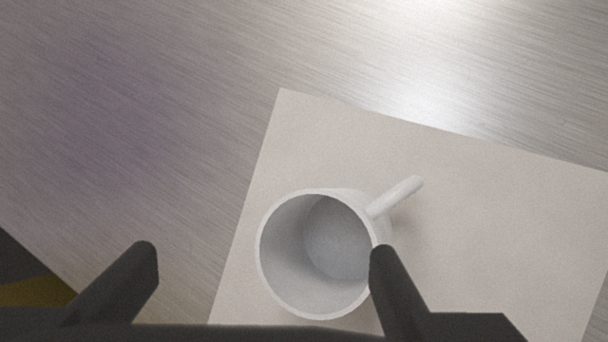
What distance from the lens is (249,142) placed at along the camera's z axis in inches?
12.73

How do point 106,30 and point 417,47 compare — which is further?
point 106,30

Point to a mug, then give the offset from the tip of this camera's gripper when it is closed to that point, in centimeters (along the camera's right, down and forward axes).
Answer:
(325, 246), offset (2.9, 3.3, 18.7)

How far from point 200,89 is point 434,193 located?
0.228 m

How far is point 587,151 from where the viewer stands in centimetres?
24.2

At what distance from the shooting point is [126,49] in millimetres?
374

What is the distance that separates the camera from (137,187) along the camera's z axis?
0.362 m

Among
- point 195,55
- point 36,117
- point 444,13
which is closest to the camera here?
point 444,13

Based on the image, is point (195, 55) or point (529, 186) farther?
point (195, 55)

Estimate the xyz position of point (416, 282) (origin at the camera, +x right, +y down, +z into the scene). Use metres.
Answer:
(0.085, 0.084, 0.272)

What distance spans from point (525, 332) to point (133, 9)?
1.465ft

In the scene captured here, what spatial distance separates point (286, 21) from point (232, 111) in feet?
0.304

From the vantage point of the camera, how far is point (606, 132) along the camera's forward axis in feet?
0.783

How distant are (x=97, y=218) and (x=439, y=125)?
0.344 meters

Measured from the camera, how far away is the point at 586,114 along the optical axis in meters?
0.243

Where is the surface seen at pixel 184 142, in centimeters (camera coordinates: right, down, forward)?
(-11.4, -2.7, 34.6)

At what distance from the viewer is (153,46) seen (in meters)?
0.363

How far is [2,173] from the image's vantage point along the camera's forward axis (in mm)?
427
